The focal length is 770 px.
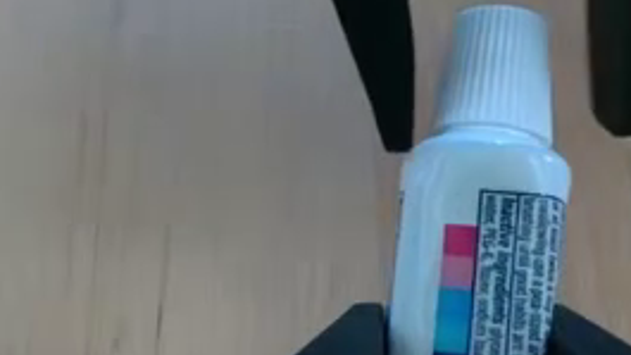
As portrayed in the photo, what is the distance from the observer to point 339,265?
0.127 m

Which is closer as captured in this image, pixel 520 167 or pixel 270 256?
pixel 520 167

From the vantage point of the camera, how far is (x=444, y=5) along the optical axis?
0.486ft

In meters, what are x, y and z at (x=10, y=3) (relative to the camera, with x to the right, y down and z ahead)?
(-0.058, -0.033, 0.153)

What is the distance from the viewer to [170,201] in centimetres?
13.4

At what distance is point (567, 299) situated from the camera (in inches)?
4.81

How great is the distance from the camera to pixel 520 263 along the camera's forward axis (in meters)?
0.093

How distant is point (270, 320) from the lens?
12.4 centimetres

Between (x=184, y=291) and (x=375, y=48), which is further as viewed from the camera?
(x=184, y=291)

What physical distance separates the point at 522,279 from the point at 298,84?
2.54 inches

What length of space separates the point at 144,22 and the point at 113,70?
12 mm

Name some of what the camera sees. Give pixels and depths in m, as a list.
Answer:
- small white toothpaste tube [484, 277]: 0.093 m

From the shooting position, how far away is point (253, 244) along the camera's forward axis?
130mm

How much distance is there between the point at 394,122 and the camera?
0.102 metres

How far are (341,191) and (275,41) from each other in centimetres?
3.3

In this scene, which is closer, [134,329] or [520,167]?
[520,167]

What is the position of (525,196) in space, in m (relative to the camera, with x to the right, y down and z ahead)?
(0.026, 0.002, 0.094)
